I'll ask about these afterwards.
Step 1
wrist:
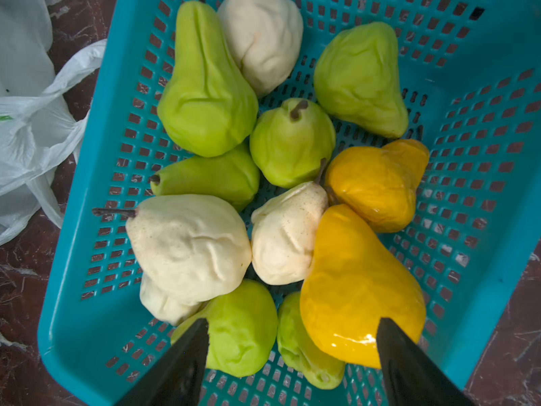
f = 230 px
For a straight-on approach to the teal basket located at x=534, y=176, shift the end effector 12 centimetres to the right and 5 centimetres up.
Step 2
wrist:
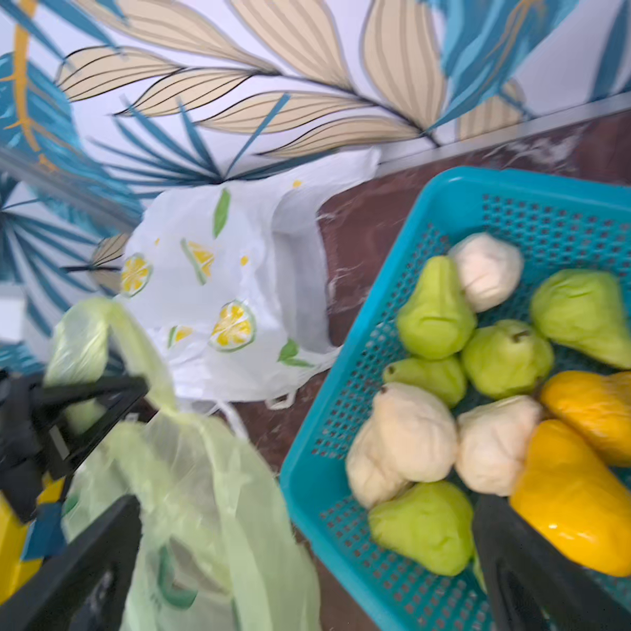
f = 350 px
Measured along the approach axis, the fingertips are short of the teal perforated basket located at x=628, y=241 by 21 centimetres.
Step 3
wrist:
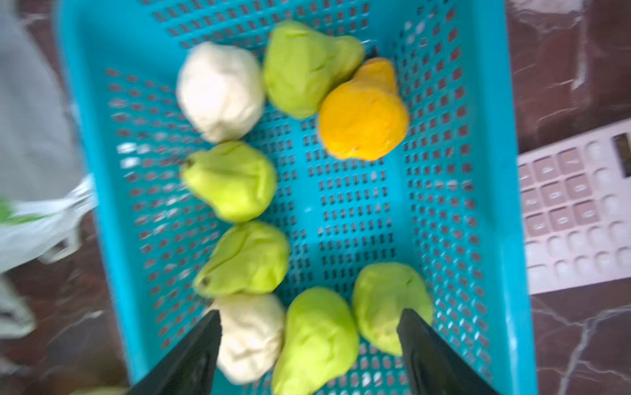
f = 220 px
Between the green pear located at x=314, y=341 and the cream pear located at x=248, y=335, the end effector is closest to the green pear.
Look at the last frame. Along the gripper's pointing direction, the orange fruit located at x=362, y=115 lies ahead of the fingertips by 11 centimetres.
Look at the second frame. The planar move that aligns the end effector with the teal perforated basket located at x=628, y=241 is 25 centimetres to the right and 1 centimetre up.
